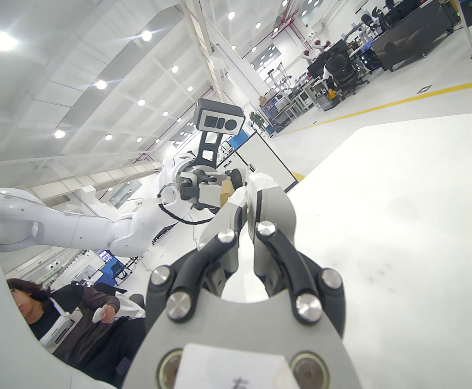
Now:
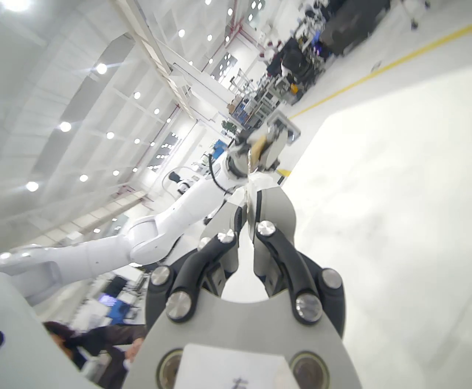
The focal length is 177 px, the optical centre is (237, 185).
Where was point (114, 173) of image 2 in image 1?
[138, 140]
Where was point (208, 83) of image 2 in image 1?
[246, 71]
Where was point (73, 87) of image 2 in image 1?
[115, 48]
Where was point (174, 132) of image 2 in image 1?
hidden
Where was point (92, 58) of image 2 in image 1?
[139, 23]
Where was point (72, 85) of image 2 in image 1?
[114, 46]
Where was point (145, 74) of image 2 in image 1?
[187, 49]
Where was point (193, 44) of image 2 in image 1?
[240, 28]
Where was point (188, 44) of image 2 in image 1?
[235, 27]
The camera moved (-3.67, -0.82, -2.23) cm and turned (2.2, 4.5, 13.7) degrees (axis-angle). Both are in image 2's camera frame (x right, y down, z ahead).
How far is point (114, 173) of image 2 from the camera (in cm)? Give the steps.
Match in image 1: (138, 140)
Lens distortion: too large to triangulate
Estimated depth: about 514.2 cm
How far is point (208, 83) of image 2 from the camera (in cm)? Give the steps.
Match in image 1: (246, 71)
Lens distortion: small
Corrected for the turn = (246, 71) rotated by (-2.2, -4.5, -13.7) degrees = (206, 83)
Parallax in x = 206 - 208 = -2 px, too small to triangulate
Estimated depth: about 475.9 cm
